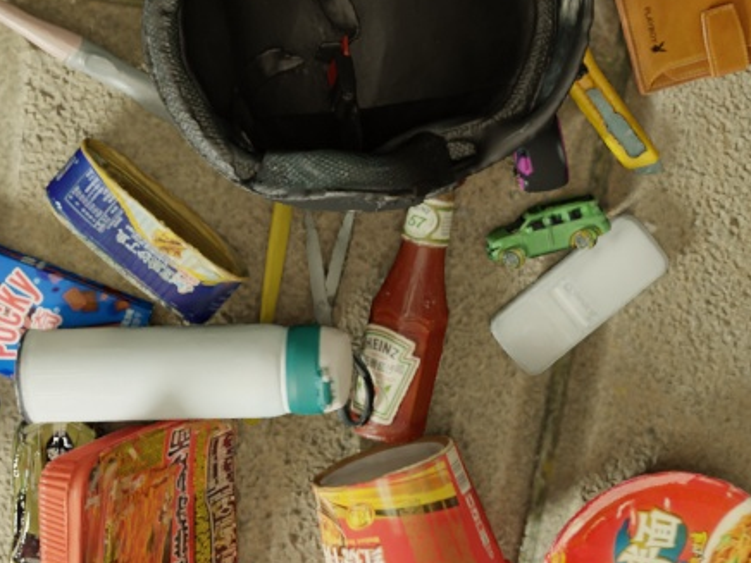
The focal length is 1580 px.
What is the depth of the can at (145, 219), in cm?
109.9
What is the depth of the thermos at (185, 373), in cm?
109.1
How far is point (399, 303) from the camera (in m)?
1.100
